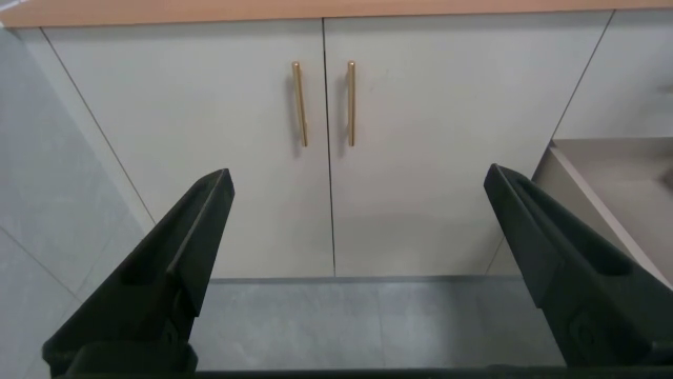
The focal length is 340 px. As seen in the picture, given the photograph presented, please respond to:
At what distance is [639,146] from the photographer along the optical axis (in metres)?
0.650

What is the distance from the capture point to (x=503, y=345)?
88.5 centimetres

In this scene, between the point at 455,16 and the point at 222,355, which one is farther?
the point at 222,355

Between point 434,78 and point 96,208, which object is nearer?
point 434,78

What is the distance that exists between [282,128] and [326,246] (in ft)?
1.140

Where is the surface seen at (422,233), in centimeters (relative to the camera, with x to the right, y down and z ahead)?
(20.2, 8.7, 79.9)

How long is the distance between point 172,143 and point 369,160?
36.4cm

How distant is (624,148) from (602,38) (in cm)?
27.2

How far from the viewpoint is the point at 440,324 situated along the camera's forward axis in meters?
0.924

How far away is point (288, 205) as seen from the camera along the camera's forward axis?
2.392ft

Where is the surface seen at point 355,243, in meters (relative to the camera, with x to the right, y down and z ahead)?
(0.047, 0.116, 0.825)

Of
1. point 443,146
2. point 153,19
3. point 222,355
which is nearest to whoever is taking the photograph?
point 153,19

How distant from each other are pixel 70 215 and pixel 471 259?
87.6cm

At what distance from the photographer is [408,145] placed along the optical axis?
62.3cm

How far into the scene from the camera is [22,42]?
484mm

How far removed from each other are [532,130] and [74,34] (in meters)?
0.753

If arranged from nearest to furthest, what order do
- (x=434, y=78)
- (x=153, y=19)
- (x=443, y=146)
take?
(x=153, y=19) < (x=434, y=78) < (x=443, y=146)

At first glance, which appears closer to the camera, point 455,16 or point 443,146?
point 455,16

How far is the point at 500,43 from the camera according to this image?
19.53 inches

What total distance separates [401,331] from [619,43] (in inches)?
30.38

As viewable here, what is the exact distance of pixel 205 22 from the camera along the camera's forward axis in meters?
0.469

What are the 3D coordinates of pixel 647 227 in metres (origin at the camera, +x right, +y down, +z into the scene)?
(0.684, 0.069, 0.726)

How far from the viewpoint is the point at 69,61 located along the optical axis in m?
0.504
